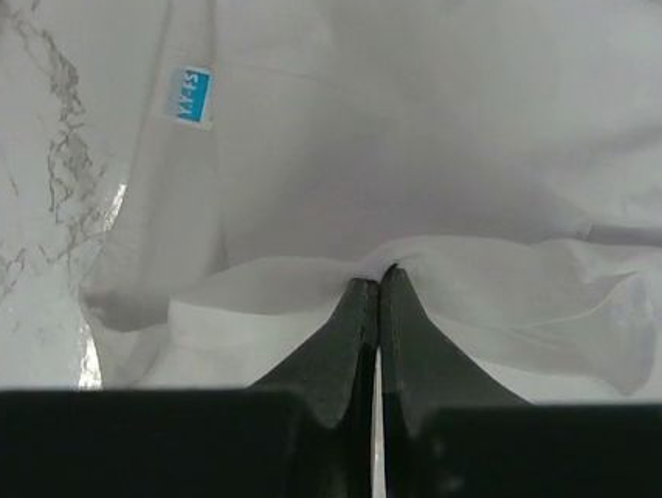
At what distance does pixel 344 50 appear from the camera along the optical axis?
26.5 centimetres

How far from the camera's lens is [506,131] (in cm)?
27.8

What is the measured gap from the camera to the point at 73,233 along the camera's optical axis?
0.261 m

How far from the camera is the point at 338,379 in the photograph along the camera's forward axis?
0.086 metres

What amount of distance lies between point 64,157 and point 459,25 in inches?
7.10

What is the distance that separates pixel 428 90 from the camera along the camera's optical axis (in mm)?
272

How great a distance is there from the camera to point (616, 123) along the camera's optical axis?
28.5cm

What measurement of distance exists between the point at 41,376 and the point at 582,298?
0.780ft

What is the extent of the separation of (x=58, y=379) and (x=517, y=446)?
0.270 m

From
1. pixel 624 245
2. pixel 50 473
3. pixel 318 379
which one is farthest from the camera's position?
pixel 624 245

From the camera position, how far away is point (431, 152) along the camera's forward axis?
275 mm

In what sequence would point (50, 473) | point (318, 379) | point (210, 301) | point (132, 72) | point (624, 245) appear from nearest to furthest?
point (50, 473) < point (318, 379) < point (210, 301) < point (132, 72) < point (624, 245)

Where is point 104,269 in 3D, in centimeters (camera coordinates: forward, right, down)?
(26.5, -9.4, 0.8)

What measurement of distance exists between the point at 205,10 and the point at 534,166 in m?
0.163

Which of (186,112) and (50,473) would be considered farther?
(186,112)

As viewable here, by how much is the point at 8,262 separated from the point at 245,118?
0.369ft

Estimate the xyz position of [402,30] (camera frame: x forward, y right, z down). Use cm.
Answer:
(26.7, 3.2, -9.9)

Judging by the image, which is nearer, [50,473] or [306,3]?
[50,473]

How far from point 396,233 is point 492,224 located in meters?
0.046

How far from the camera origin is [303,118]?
0.875 ft

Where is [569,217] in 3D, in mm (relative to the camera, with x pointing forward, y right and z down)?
(285, 116, -15)

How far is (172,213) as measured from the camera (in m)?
0.265

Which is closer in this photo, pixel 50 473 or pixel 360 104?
pixel 50 473
